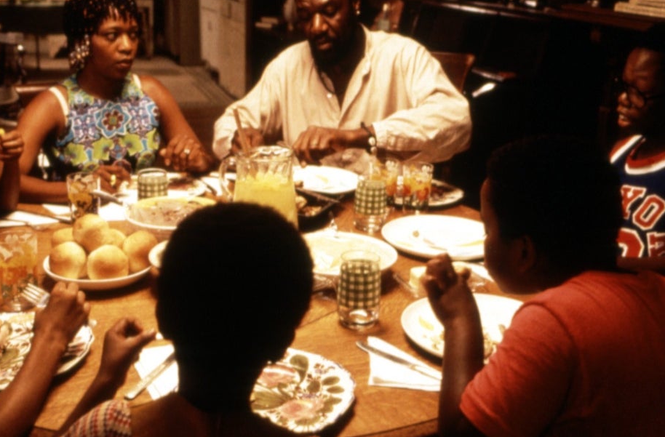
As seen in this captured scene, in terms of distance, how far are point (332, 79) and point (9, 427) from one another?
2.15 m

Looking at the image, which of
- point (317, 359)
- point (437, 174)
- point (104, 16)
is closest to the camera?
point (317, 359)

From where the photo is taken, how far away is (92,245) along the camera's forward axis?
64.2 inches

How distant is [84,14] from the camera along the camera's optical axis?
2416mm

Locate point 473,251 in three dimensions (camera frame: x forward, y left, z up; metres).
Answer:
(1.84, -0.36, -0.08)

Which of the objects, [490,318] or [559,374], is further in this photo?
[490,318]

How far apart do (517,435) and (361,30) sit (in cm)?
217

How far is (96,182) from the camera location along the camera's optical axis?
6.59 ft

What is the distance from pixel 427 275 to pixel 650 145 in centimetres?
112

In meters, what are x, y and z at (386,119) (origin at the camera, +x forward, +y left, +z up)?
(2.55, -0.19, 0.36)

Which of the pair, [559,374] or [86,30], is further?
[86,30]

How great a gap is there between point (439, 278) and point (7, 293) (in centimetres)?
93

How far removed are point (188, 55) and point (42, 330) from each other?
33.4ft

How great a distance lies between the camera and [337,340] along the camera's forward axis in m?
1.41

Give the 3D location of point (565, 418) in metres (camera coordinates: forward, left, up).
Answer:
(1.04, -0.33, -0.28)

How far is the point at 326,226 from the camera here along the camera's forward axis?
1.98 meters

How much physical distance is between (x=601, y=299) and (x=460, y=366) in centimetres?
25

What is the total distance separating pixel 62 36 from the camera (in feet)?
36.3

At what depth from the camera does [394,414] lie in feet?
3.88

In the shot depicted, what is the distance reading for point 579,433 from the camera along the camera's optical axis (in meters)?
1.04

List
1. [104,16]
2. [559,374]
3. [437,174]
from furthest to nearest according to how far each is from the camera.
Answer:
[437,174]
[104,16]
[559,374]

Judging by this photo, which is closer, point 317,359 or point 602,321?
point 602,321

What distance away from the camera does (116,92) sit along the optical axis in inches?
102
